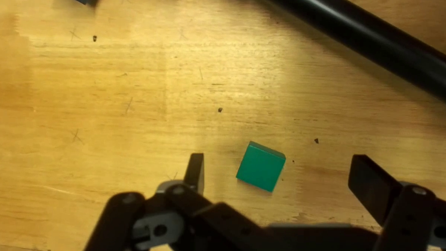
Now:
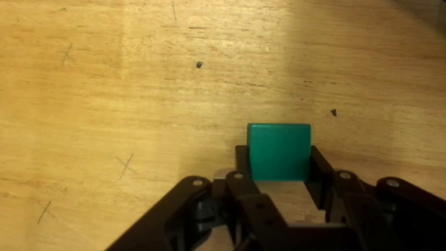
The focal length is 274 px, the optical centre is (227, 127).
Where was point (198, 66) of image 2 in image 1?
[219, 111]
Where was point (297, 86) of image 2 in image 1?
[289, 123]
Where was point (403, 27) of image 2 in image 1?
[363, 79]
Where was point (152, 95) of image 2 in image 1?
[188, 131]
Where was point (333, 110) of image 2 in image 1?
[316, 139]
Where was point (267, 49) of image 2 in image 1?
[267, 97]
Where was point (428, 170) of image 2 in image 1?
hidden
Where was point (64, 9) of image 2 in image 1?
[125, 74]
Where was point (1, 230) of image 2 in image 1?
[90, 225]
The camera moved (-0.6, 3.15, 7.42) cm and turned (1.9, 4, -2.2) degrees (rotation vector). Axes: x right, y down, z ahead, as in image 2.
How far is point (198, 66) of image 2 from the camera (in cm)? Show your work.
In image 1: (219, 111)
Lens distortion: small
Without the rotation = (219, 111) rotated by (-1.9, -4, 2.2) degrees = (200, 119)
Parallax in y = 119 - 66 = 53 px
Pixels from centre = 119 - 127 = -8 px
Depth = (focal length * move down - pixels from centre * move ahead) / parallax = (274 * 3.15 - (-8) * 7.42) / 53 = (863.1 - (-59.36)) / 53 = 922.46 / 53 = 17.4 cm
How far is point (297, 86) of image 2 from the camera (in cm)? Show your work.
In image 1: (289, 123)
Lens distortion: small
Without the rotation = (289, 123) rotated by (-1.9, -4, 2.2) degrees = (269, 134)
Parallax in y = 134 - 86 = 48 px
Pixels from centre = 134 - 127 = 7 px
Depth = (focal length * move down - pixels from centre * move ahead) / parallax = (274 * 3.15 - 7 * 7.42) / 48 = (863.1 - 51.94) / 48 = 811.16 / 48 = 16.9 cm
